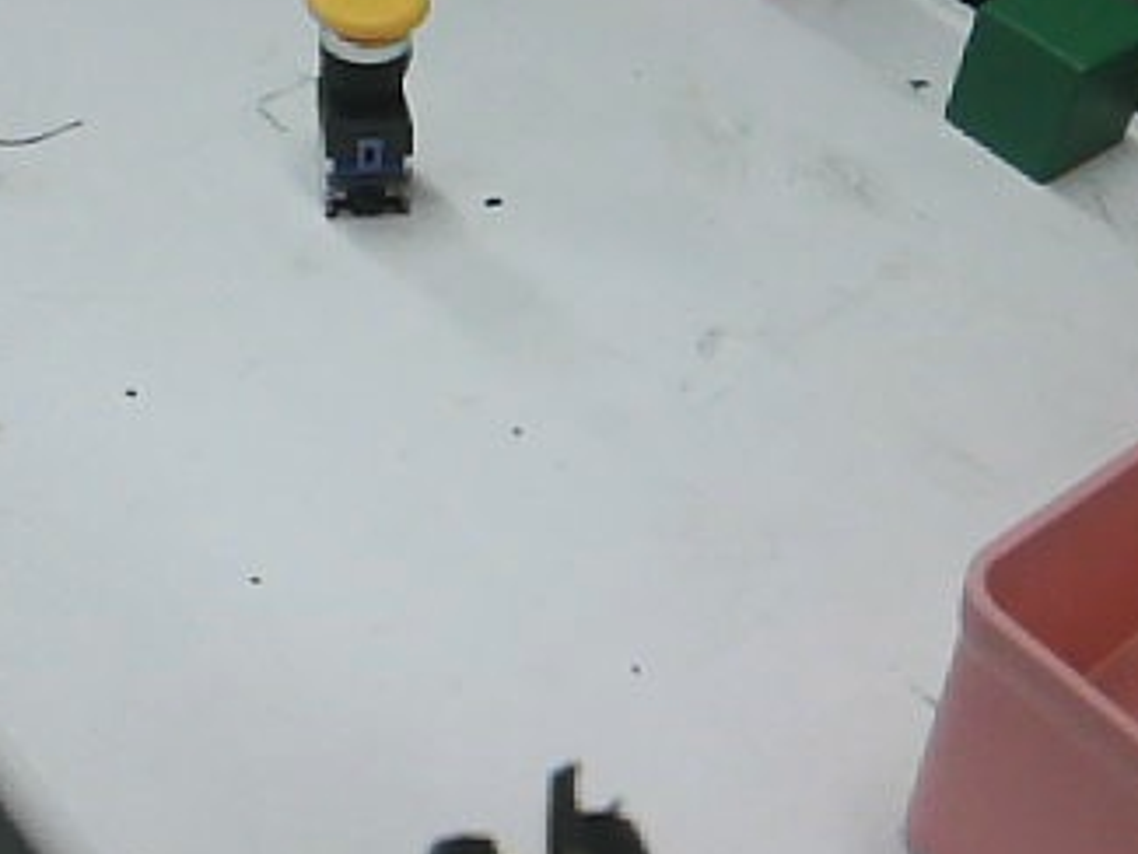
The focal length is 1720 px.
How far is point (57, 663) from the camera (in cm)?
45.8
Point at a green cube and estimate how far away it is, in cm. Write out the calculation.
Pixel: (1059, 57)
Opposite edges: (973, 27), (1128, 117)
Span in the image = √((1128 - 973)² + (117 - 27)²) = 179 px
Physical span ≈ 6.6 cm
Distance = focal length × physical span / span in the image = 1720 × 6.6 / 179 = 63.4 cm
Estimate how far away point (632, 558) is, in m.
0.498
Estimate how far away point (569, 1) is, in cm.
67.7
